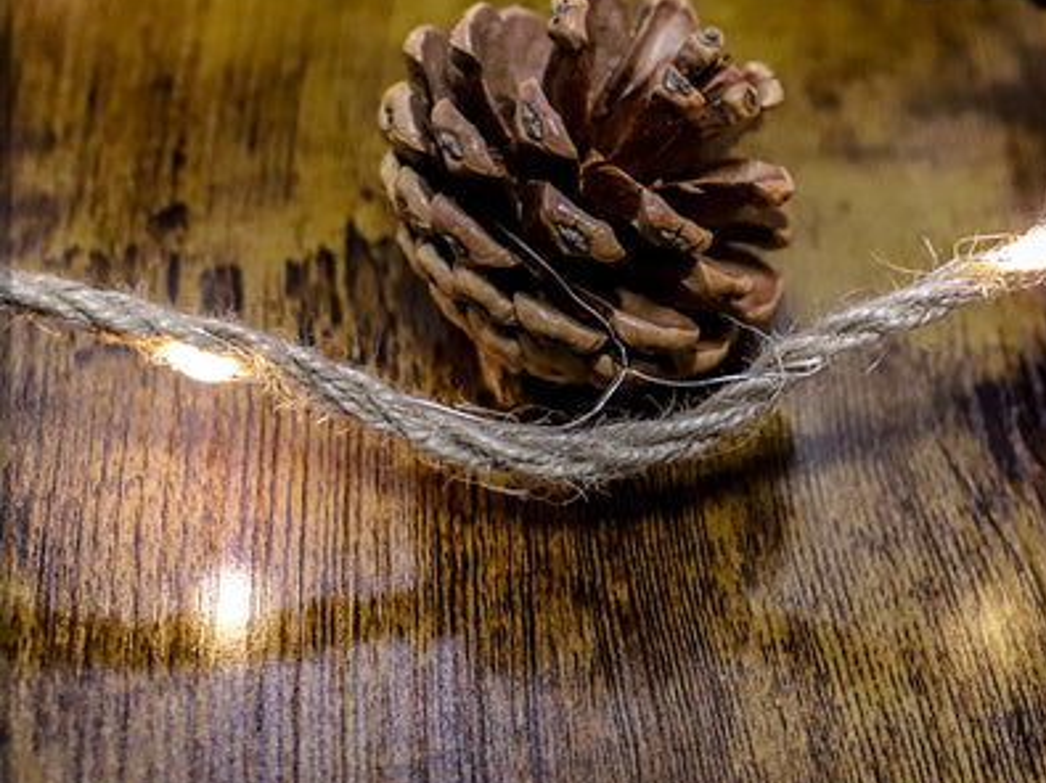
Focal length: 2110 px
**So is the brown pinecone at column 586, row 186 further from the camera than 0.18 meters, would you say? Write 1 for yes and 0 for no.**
1

